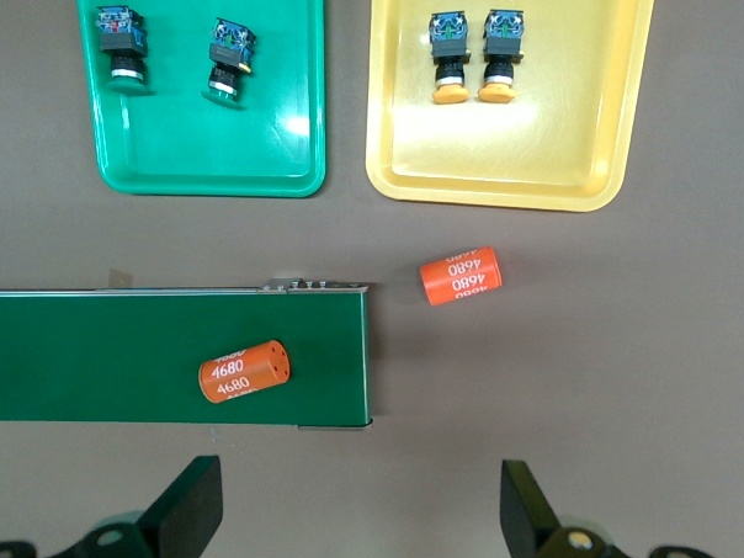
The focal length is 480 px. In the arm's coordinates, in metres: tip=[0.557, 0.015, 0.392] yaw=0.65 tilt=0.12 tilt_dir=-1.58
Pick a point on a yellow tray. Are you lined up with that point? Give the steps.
Yellow tray: pixel (546, 150)
Where the gripper would land: (409, 277)
Error right in the picture ≈ 0.147 m
Error up in the picture ≈ 0.138 m
Picture right, in the arm's axes = (cos(yaw), sin(yaw)) = (cos(0.65), sin(0.65)) = (0.796, 0.605)
Picture up, in the arm's axes = (-sin(yaw), cos(yaw)) = (-0.605, 0.796)
Move = error right × picture right + error up × picture up = 0.147 × (0.796, 0.605) + 0.138 × (-0.605, 0.796) = (0.034, 0.199) m
New position = tip + move = (0.557, 0.015) + (0.034, 0.199) = (0.591, 0.214) m
Length of the move = √(0.034² + 0.199²) = 0.202 m
Lined up (within 0.02 m)? 0.202 ≥ 0.02, so no
